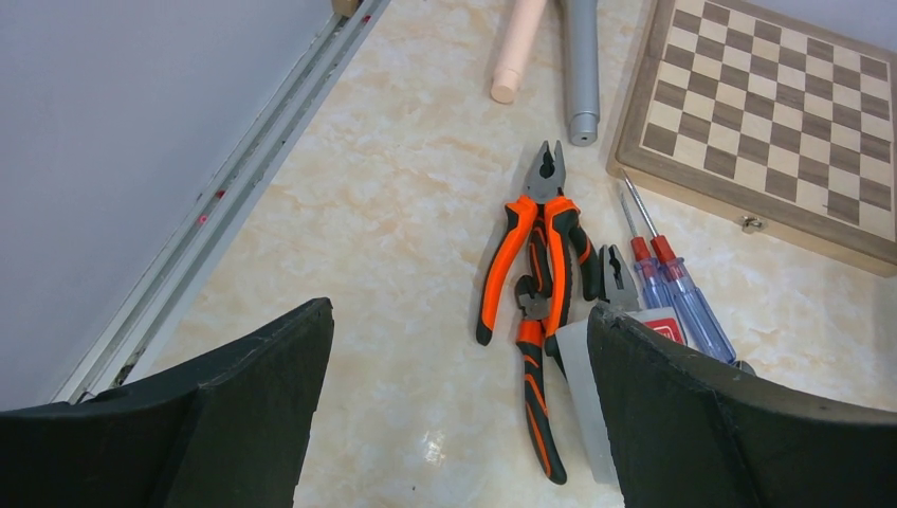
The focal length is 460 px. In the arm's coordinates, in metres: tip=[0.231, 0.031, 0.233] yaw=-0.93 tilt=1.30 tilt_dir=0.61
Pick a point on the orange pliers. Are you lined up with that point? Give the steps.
Orange pliers: pixel (543, 205)
Spot straight below the gripper: (426, 399)
Error right in the image: about 0.094 m
Error up in the image: about 0.156 m
Image right, in the arm's axes = (cos(yaw), sin(yaw)) = (cos(-0.93), sin(-0.93)) = (0.598, -0.802)
Image up, in the arm's axes = (-sin(yaw), cos(yaw)) = (0.802, 0.598)
Move = error right * image right + error up * image up = 0.094 * (0.598, -0.802) + 0.156 * (0.802, 0.598) = (0.181, 0.018) m
Goal = tip + move = (0.231, 0.031) + (0.181, 0.018) = (0.412, 0.049) m
Distance to move = sqrt(0.181^2 + 0.018^2) = 0.182 m
Lined up (within 0.02 m)? 0.182 >= 0.02, so no
